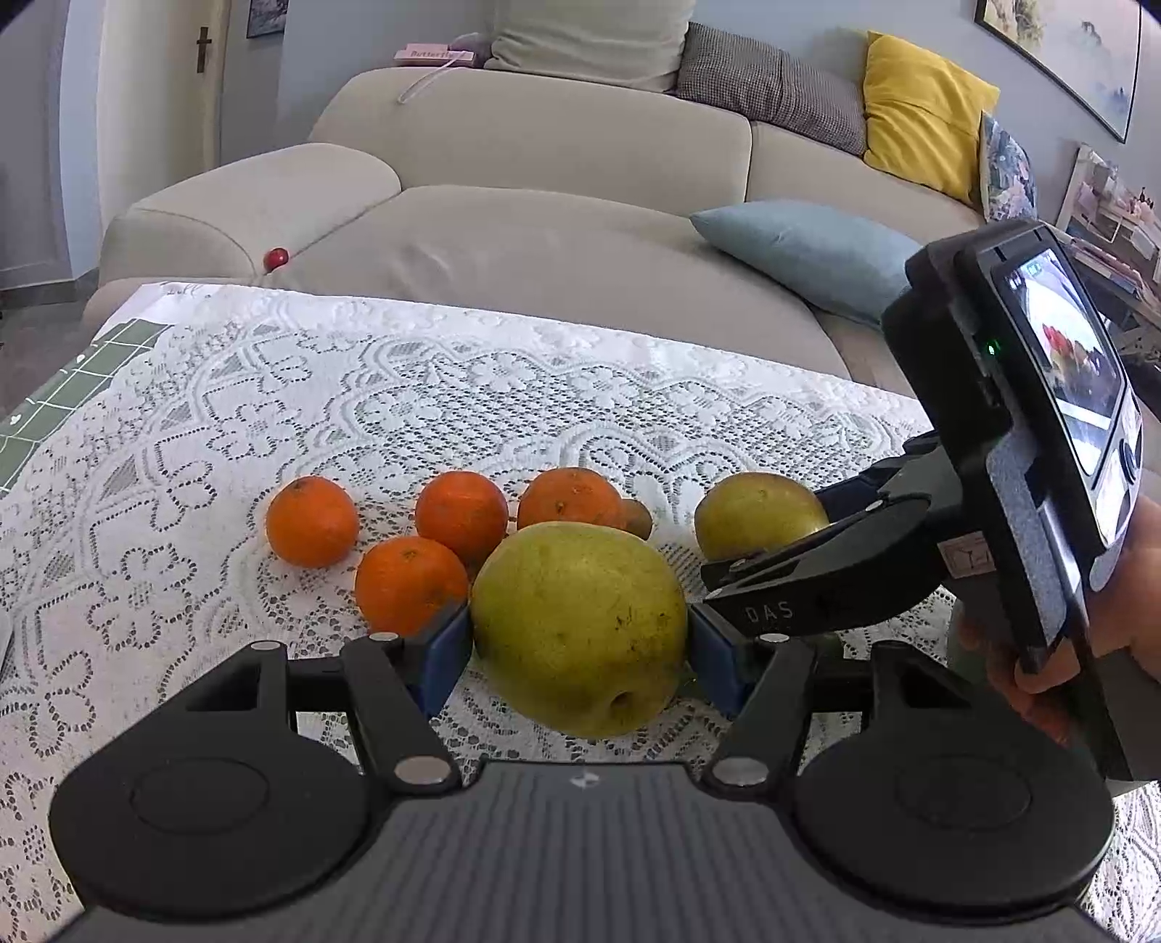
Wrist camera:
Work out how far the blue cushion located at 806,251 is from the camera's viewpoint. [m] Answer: about 0.647 m
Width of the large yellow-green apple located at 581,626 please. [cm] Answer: about 5.3 cm
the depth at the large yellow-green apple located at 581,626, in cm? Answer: about 12.0 cm
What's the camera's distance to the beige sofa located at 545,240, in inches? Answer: about 25.5 in
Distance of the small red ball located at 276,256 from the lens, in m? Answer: about 0.570 m
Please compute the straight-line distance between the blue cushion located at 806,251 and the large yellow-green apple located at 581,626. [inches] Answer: about 27.7 in
